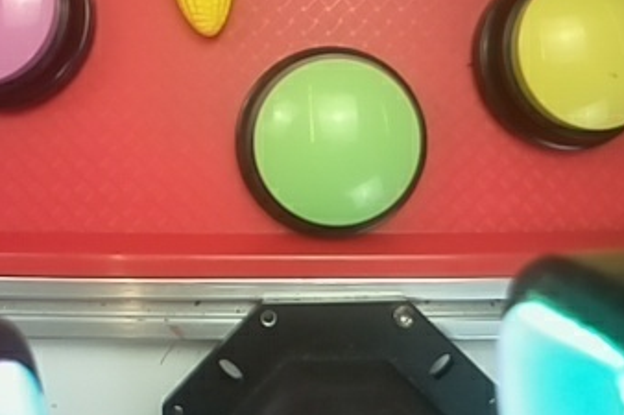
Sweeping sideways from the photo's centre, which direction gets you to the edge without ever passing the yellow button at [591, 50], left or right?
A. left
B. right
A
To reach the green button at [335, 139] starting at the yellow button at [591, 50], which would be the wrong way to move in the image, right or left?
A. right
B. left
A
